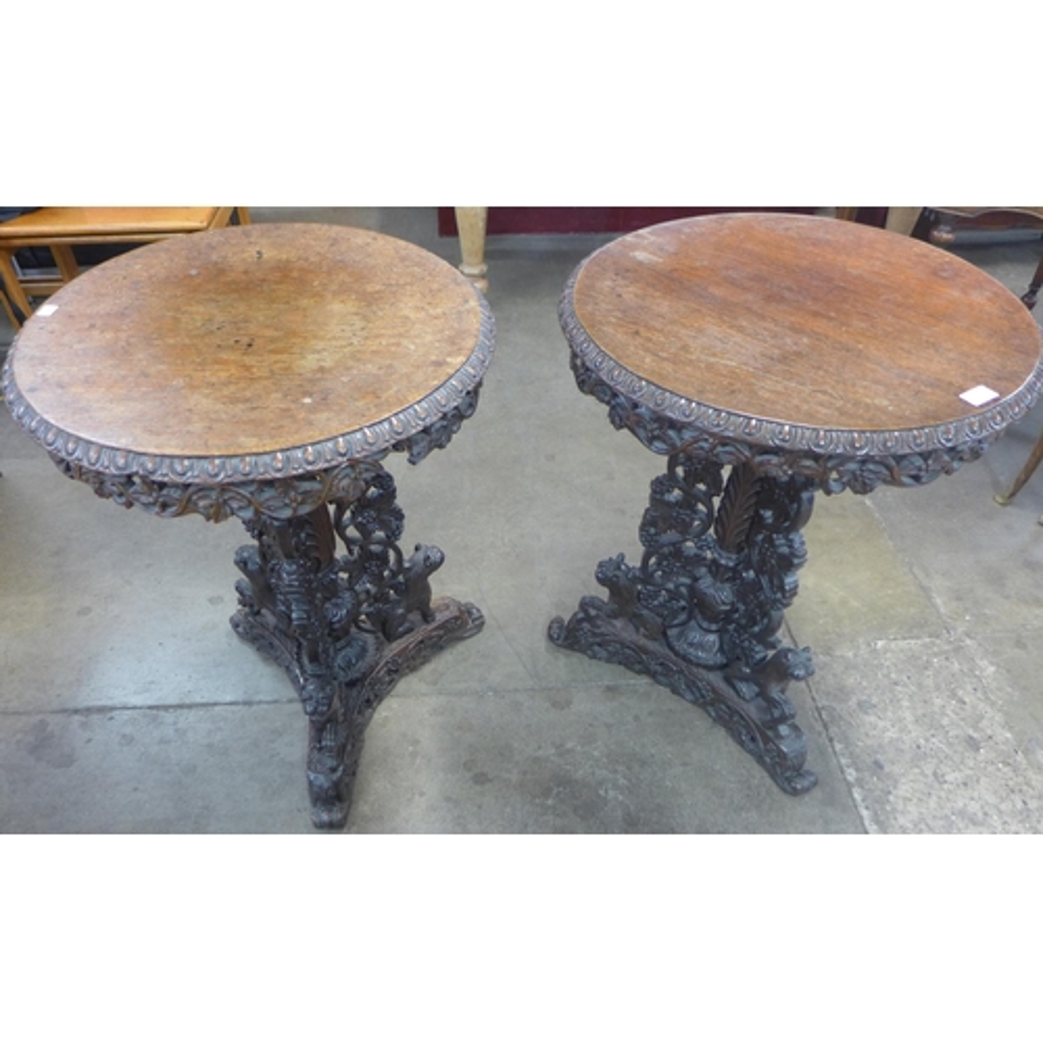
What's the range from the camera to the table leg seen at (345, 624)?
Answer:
Maybe 1.54 metres.
